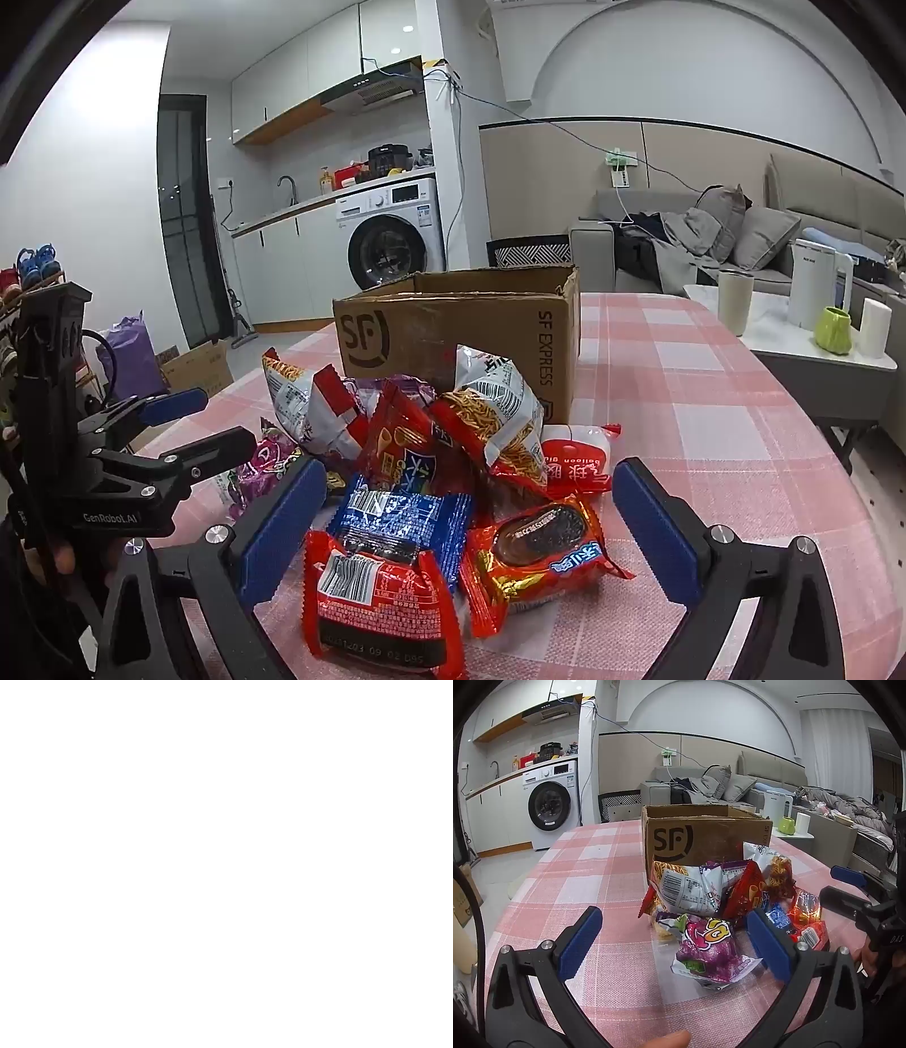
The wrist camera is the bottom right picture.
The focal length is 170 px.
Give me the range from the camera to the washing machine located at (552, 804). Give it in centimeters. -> Estimated at 142.5 centimeters.
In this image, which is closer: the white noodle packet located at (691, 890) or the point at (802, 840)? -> The white noodle packet located at (691, 890) is closest.
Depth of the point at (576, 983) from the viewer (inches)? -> It's 4.3 inches away.
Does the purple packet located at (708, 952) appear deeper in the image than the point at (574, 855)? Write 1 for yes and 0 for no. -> 0
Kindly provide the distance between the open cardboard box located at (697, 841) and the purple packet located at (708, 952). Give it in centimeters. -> They're about 15.2 centimeters apart.
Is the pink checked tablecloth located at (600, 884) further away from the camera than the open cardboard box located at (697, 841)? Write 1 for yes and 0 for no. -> 1
